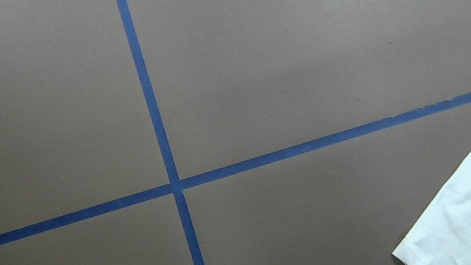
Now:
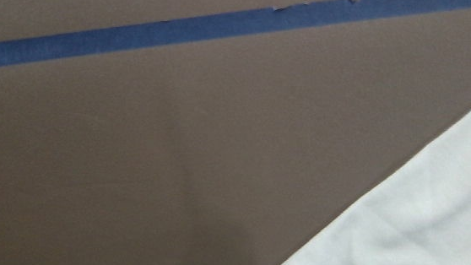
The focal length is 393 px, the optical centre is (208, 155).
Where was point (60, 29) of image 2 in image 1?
[313, 138]
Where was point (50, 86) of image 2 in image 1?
[313, 161]
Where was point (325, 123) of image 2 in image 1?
[422, 157]
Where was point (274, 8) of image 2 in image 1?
[393, 117]
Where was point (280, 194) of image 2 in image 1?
[412, 189]
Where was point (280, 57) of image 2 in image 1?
[399, 135]
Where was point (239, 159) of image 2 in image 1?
[392, 178]
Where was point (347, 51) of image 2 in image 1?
[424, 128]
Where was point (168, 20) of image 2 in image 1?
[353, 128]
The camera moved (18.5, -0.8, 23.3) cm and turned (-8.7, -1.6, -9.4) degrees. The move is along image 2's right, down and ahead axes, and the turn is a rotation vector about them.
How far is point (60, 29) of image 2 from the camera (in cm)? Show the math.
In image 1: (313, 138)
Lens distortion: small
Corrected for the turn = (313, 138) rotated by (8.7, 1.6, 9.4) degrees = (333, 96)
Parallax in x = 333 - 60 = 273 px
Pixels from centre = 333 - 208 = 125 px
Depth = (focal length * move right - pixels from centre * move ahead) / parallax = (393 * 18.5 - 125 * 23.3) / 273 = (7270.5 - 2912.5) / 273 = 4358 / 273 = 16.0 cm
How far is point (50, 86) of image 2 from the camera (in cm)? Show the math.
In image 1: (313, 161)
Lens distortion: small
Corrected for the turn = (313, 161) rotated by (8.7, 1.6, 9.4) degrees = (328, 119)
Parallax in x = 328 - 50 = 278 px
Pixels from centre = 328 - 208 = 120 px
Depth = (focal length * move right - pixels from centre * move ahead) / parallax = (393 * 18.5 - 120 * 23.3) / 278 = (7270.5 - 2796) / 278 = 4474.5 / 278 = 16.1 cm
